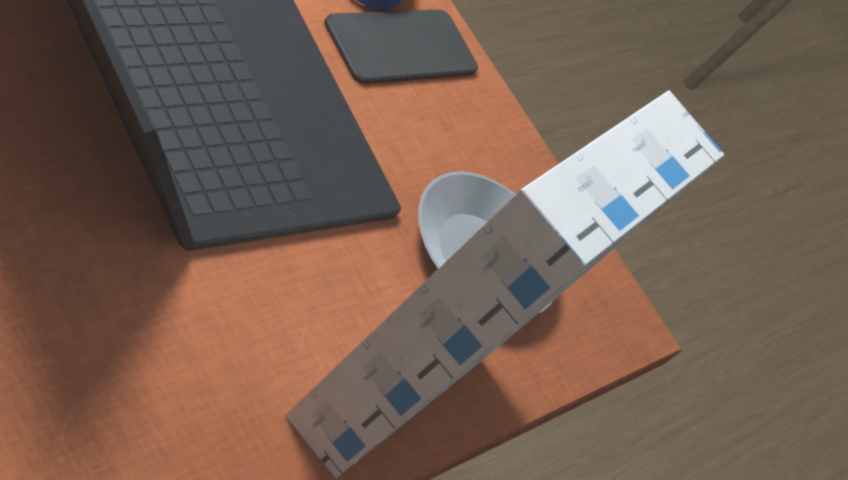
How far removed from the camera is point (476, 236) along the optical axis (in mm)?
875

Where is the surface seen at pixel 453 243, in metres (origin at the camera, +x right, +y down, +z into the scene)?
(0.024, 0.003, 1.219)

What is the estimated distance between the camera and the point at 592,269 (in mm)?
1306

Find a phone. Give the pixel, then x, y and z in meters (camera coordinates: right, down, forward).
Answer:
(400, 45), at (-0.021, -0.172, 1.315)

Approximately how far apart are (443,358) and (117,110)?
13.41 inches

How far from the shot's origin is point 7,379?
93.2cm

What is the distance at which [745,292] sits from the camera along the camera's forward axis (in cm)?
285.3

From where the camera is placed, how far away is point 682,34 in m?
3.244

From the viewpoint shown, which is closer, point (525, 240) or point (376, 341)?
point (525, 240)

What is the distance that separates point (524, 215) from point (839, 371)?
2.183 m

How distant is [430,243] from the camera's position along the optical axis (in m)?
1.186

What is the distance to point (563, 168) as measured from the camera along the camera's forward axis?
874mm

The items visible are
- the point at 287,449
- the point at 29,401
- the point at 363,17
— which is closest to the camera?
the point at 29,401

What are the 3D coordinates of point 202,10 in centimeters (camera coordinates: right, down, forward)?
(-17.8, -18.4, 119.3)

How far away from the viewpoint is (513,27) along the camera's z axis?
114.50 inches

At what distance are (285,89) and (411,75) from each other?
0.147m

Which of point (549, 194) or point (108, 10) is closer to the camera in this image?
point (549, 194)

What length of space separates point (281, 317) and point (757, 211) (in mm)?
2101
